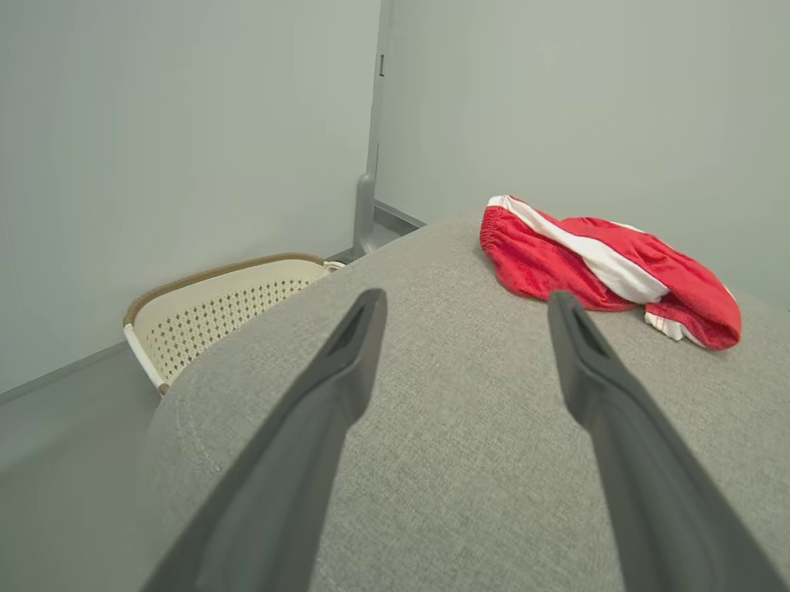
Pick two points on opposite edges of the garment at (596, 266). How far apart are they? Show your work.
True size ≈ 22.8 cm
Edges: (480, 233), (738, 307)
Apparent size = √((738 - 480)² + (307 - 233)²) = 268 px
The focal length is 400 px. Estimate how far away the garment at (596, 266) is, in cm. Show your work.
Distance = focal length · true size / apparent size = 400 · 22.8 / 268 = 34.0 cm
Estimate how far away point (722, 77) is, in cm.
63.3
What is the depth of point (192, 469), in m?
0.22
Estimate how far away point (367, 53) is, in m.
0.67
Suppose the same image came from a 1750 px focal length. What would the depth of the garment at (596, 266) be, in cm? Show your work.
Distance = focal length · true size / apparent size = 1750 · 22.8 / 268 = 148.9 cm
